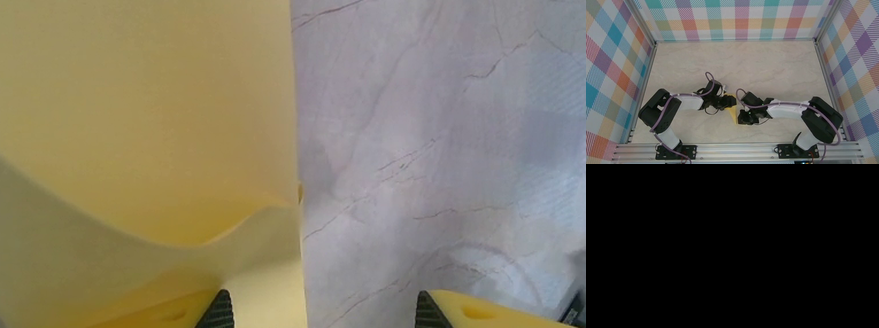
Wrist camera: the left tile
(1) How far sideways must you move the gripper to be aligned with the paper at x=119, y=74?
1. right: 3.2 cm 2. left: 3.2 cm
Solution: 2
